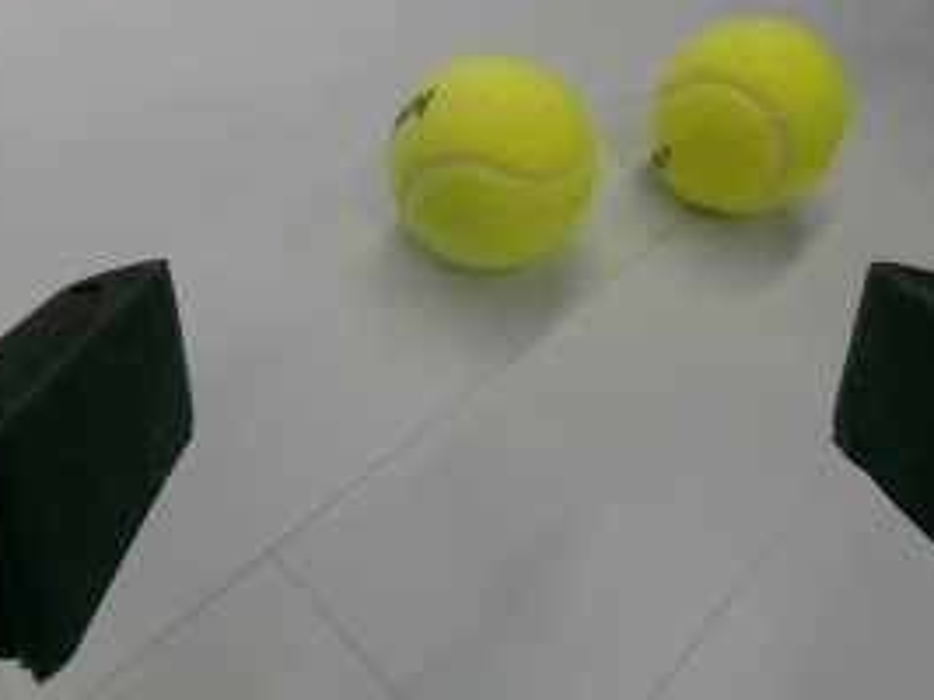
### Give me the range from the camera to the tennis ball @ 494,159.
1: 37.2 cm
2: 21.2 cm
2

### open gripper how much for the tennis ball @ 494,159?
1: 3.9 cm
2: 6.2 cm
2

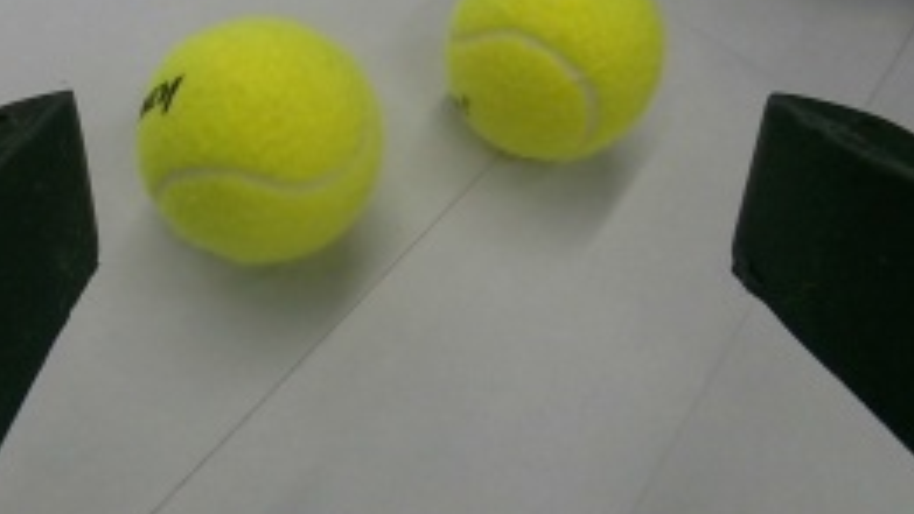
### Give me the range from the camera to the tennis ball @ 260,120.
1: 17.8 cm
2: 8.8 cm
1

